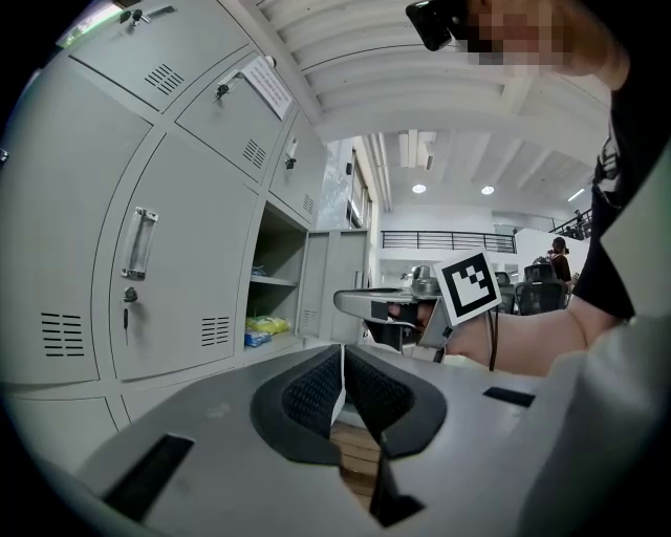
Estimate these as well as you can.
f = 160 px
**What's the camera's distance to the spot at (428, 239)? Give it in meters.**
Its depth is about 6.472 m.

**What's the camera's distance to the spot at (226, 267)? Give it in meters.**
Its depth is about 0.309 m.

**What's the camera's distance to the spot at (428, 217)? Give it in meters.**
Its depth is about 6.488 m.

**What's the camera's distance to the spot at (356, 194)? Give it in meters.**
Its depth is about 4.848 m.

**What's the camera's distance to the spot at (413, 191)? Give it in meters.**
Its depth is about 6.054 m.

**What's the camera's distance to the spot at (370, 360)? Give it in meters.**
Its depth is about 0.083 m.

